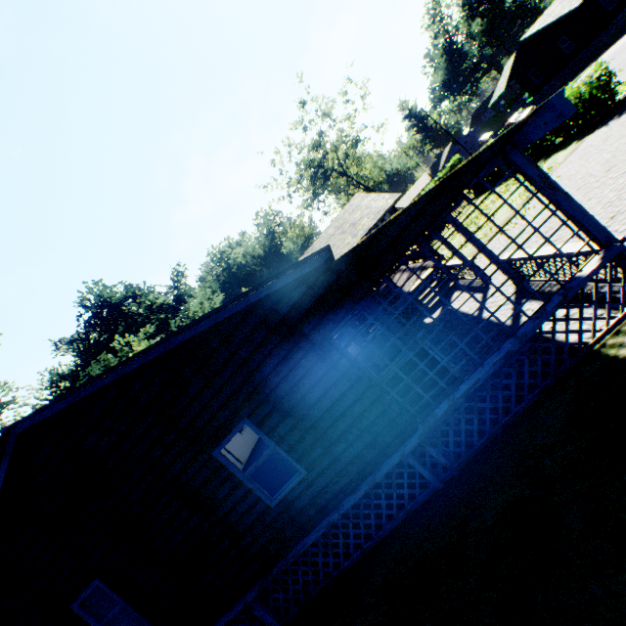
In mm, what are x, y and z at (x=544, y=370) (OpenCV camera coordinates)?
(4053, 1003, 5484)

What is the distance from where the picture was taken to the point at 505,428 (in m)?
5.61

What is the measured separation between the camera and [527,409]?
5.52 m

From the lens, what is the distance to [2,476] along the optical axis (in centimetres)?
599

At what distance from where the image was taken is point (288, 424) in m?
5.91

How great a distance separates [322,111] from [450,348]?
35856mm

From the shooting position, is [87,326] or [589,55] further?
[87,326]

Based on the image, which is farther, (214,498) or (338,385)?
(214,498)

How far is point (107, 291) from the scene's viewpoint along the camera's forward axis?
44125mm

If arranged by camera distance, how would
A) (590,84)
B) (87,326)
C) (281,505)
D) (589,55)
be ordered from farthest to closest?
(87,326), (589,55), (590,84), (281,505)

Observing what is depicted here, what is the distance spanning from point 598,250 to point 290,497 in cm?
694

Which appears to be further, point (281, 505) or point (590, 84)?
point (590, 84)

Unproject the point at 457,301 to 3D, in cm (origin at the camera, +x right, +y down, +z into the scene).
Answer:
(559, -44, 1212)

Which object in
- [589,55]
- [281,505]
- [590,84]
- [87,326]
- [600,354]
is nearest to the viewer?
[600,354]

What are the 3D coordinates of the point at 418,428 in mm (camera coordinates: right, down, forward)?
(1916, 2112, 5703)

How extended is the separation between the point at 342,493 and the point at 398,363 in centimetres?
270

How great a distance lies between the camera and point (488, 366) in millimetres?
5391

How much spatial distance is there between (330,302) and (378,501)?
4.04 metres

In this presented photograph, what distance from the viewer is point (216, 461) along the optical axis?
6.13 meters

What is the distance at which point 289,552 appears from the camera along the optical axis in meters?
6.23

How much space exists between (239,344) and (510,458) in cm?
496

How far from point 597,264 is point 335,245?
12.5 m

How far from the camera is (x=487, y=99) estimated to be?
7606 centimetres
